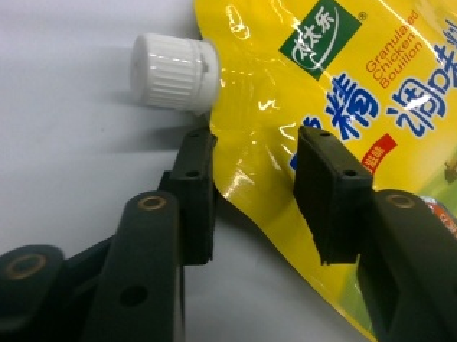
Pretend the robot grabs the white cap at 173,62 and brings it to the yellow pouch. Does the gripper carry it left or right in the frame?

right

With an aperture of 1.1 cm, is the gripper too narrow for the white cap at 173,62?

yes

